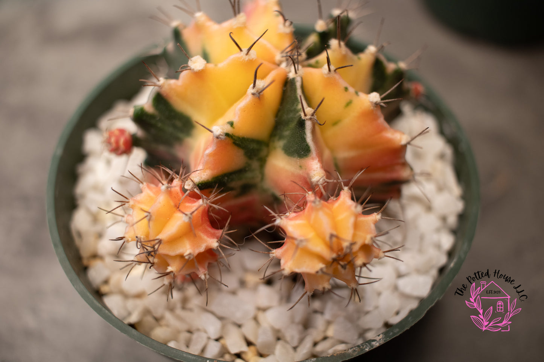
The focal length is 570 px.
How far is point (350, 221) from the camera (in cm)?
10.8
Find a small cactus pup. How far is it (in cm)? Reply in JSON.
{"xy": [327, 242], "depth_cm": 10.9}
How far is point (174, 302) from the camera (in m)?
0.15
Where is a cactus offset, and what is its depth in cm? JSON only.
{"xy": [172, 231], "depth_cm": 11.5}
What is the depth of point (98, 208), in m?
0.16
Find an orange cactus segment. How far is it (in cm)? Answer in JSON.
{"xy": [355, 131], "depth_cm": 12.5}
